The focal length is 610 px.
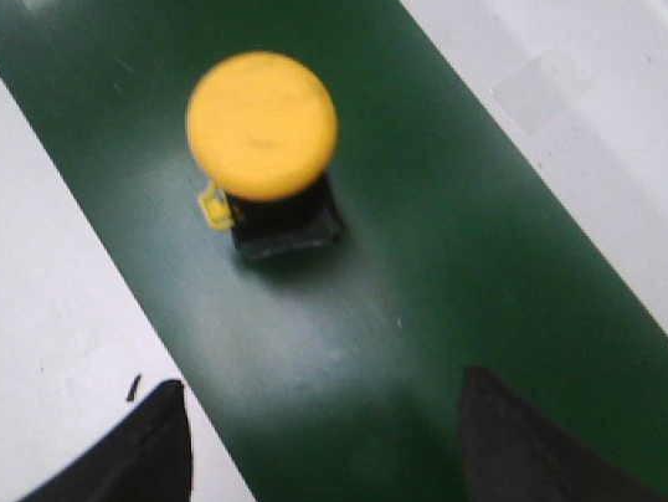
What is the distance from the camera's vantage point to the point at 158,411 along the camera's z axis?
97 millimetres

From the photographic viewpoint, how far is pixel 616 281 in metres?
0.219

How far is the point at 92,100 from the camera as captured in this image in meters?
0.232

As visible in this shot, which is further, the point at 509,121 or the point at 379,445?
the point at 509,121

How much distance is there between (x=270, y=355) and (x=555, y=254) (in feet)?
0.352

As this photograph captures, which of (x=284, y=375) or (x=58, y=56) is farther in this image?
(x=58, y=56)

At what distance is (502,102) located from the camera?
1.019 ft

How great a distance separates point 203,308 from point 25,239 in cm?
12.9

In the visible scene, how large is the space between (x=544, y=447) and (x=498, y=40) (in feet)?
0.908

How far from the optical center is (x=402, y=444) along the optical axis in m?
0.204

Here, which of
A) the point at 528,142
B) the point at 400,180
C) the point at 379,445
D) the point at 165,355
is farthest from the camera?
the point at 528,142

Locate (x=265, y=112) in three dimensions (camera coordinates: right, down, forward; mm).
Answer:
(-14, -29, 128)

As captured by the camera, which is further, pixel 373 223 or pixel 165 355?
pixel 165 355

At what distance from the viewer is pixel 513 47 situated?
31.9cm

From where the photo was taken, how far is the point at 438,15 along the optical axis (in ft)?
1.052

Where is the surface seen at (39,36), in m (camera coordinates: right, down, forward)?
(-0.115, -0.084, 0.238)

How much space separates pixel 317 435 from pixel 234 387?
0.106 feet

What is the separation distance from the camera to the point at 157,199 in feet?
0.731

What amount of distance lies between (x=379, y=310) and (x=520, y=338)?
0.162 ft

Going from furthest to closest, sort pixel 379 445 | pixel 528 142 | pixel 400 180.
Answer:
1. pixel 528 142
2. pixel 400 180
3. pixel 379 445

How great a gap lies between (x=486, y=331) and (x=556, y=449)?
0.132m

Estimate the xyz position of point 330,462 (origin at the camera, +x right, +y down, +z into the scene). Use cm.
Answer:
(-0.1, 7.0, 20.2)

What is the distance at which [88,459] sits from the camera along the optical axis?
84mm
